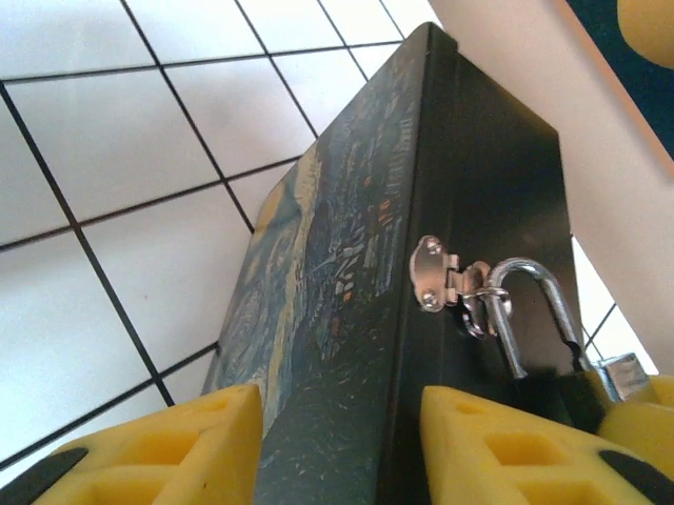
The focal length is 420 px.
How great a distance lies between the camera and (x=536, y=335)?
0.420 feet

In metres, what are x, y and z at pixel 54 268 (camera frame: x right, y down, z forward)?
(-0.154, 0.008, 0.227)

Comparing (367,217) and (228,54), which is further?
(228,54)

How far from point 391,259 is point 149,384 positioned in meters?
0.180

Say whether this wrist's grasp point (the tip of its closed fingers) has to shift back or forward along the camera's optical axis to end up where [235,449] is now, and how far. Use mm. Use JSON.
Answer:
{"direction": "back", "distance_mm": 20}

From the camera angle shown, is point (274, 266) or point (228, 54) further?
point (228, 54)

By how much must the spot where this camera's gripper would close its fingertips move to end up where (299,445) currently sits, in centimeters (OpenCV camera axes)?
(-1.2, 2.1, 2.7)

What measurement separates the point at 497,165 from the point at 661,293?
1.739 feet

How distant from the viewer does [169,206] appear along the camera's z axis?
272mm

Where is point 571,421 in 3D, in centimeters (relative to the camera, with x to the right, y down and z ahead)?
(6.8, 4.8, 11.9)

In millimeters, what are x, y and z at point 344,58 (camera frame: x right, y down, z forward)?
(10, -198, 417)

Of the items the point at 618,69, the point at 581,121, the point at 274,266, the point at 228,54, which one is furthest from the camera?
the point at 581,121

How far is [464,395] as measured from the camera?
0.084m

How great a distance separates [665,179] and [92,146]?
590 mm

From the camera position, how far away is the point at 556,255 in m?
0.152

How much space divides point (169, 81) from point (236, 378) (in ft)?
0.757

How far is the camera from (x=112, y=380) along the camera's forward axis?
223mm

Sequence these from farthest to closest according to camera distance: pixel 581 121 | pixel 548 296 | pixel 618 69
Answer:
pixel 581 121 → pixel 618 69 → pixel 548 296

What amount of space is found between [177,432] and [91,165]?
0.239 metres

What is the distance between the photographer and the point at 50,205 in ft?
0.777

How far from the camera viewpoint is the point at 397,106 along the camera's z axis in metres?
0.151

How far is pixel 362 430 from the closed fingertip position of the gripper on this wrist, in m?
0.010

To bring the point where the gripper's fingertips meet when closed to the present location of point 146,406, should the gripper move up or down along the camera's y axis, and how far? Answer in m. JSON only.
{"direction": "down", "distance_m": 0.049}

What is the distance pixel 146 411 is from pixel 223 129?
0.202m

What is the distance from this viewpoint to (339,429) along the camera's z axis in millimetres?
106

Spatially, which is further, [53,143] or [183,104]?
[183,104]

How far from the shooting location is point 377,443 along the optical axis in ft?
0.299
